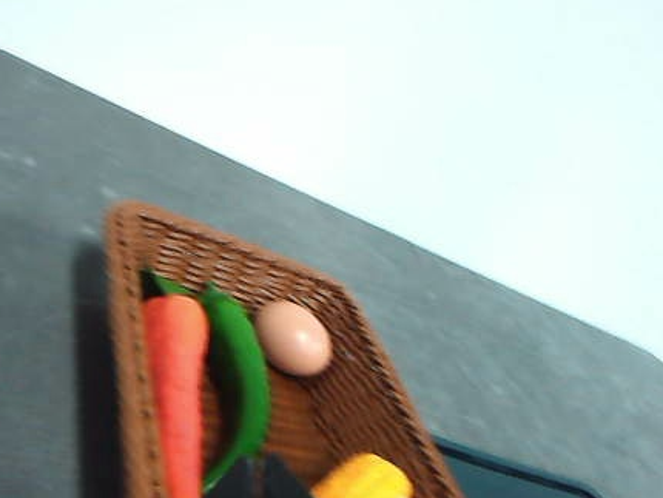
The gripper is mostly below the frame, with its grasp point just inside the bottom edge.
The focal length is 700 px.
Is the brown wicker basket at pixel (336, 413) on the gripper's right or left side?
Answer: Right
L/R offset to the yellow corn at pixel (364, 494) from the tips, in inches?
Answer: Right by 2.0 in
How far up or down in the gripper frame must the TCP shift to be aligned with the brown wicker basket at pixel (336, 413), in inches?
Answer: Down by 6.1 in
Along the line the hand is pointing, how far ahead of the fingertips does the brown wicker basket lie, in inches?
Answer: Approximately 11.7 in
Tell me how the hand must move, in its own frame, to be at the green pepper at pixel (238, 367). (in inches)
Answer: Left by 0.5 in, down by 4.2 in and forward by 10.5 in
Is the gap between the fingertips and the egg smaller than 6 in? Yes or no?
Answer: No
